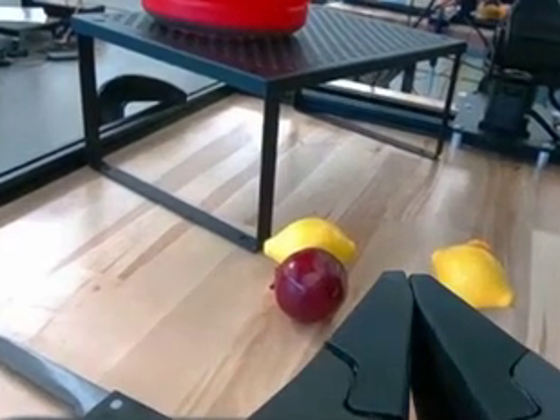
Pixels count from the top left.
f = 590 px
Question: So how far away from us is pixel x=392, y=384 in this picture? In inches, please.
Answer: roughly 2.6 inches

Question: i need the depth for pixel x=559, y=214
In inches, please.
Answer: roughly 22.5 inches

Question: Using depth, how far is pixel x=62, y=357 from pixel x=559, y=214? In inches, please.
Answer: roughly 18.6 inches

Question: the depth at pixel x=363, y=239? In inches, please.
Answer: roughly 19.4 inches

